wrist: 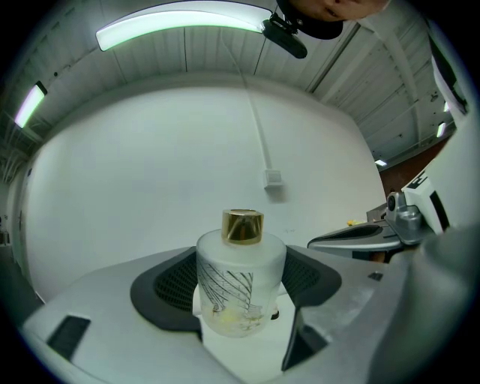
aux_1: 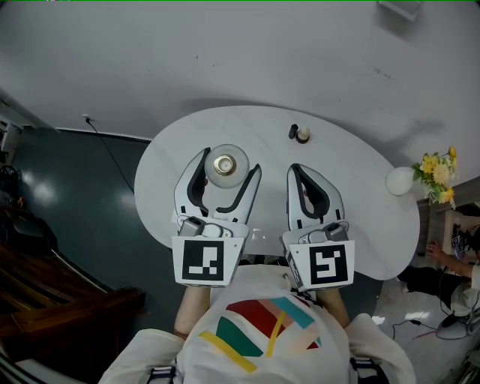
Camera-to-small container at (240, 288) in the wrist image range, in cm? 5.5 cm.
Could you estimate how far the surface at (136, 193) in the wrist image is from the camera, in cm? 43.2 cm.
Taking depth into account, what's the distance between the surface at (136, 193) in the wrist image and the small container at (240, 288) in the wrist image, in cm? 62.3 cm.
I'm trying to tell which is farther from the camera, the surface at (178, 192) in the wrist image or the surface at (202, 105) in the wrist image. The surface at (202, 105) in the wrist image.
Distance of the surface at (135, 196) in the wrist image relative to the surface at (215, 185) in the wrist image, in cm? 39.6 cm.
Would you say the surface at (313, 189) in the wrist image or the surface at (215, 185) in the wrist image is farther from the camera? The surface at (313, 189) in the wrist image.
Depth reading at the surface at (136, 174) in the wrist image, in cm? 45.2 cm.
